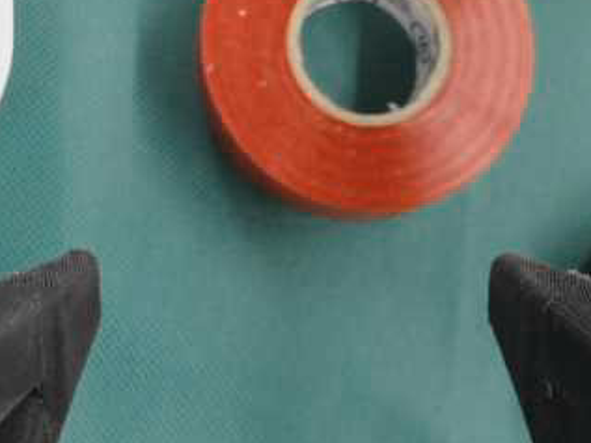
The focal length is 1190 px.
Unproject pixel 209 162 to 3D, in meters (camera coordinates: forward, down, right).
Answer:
(0.268, -0.013, -0.019)

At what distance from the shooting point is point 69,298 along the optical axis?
157 millimetres

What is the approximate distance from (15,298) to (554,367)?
66mm

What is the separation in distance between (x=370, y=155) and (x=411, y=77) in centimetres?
3.3

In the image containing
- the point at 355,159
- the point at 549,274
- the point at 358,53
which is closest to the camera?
the point at 549,274

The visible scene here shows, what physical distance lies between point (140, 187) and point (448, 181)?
6.8cm

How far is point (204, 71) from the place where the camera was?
252 mm

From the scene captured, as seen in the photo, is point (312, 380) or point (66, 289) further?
point (312, 380)

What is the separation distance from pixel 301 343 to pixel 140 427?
0.131 ft

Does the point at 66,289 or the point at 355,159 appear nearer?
the point at 66,289

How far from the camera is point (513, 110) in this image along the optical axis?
0.859 feet

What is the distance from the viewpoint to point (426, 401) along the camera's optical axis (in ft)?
0.881

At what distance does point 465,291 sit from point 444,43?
0.186 feet

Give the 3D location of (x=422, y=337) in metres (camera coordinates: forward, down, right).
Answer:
(0.271, 0.027, 0.029)

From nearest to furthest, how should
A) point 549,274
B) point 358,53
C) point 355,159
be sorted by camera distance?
point 549,274 < point 355,159 < point 358,53

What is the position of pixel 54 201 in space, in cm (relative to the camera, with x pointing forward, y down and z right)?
(26.1, -0.4, -5.3)

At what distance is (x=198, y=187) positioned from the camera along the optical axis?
0.267 metres

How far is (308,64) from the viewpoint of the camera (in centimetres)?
27.5

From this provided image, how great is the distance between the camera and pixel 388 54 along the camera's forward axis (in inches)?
10.96

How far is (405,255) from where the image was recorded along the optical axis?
273mm

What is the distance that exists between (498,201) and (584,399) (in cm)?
14.6

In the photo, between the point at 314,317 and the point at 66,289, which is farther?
the point at 314,317

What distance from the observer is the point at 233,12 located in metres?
0.254
